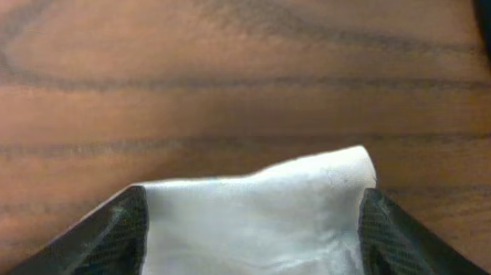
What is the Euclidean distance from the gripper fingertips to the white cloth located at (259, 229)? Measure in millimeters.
About 10 mm.
